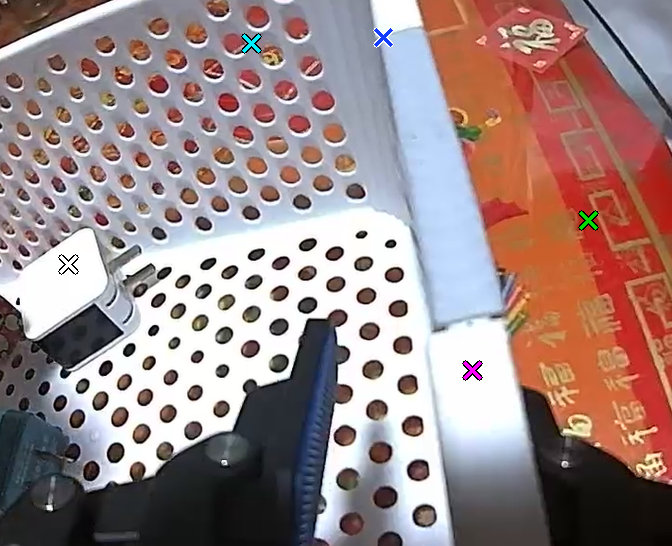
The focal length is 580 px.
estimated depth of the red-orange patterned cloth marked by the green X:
22.5cm.
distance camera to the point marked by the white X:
23.6cm.
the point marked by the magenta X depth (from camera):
7.6cm.
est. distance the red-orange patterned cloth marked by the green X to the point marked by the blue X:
14.8cm.
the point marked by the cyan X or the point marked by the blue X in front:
The point marked by the blue X.
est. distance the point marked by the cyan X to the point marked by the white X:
12.6cm.
